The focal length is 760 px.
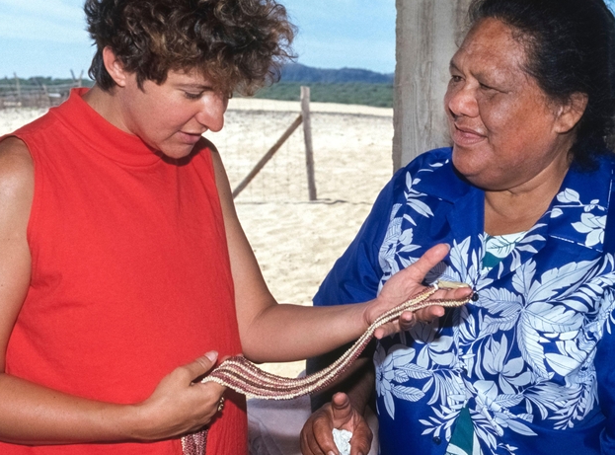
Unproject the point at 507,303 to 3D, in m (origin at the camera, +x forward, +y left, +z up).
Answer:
(2.07, -0.55, -0.21)

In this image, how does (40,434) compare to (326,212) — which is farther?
(326,212)

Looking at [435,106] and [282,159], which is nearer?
[435,106]

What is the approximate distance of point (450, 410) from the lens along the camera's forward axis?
2.12 m

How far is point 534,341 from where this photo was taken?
6.45ft

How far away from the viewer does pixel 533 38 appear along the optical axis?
2.10m

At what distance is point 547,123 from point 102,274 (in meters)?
1.29

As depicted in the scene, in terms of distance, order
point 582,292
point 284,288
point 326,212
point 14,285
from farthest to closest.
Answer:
point 326,212 > point 284,288 > point 582,292 > point 14,285

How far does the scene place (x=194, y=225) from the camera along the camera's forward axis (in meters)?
1.98

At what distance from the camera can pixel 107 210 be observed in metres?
1.79

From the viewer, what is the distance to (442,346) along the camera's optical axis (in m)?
2.18

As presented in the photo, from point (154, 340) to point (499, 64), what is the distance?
1201mm

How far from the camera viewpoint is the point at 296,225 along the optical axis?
37.2 feet

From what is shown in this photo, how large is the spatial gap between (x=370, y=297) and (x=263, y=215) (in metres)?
9.66

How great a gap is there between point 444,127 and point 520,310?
4.16 ft

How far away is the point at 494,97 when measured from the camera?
2140 millimetres

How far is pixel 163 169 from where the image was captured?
1959mm

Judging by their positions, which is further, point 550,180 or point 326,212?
point 326,212

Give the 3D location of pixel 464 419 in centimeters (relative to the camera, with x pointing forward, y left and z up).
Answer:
(211, -44, -54)

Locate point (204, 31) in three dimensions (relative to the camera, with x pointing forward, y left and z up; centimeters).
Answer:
(169, 23, 44)

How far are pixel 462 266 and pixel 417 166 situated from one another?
457 mm

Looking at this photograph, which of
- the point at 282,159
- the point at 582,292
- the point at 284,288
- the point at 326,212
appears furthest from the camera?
the point at 282,159

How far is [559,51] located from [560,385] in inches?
36.2
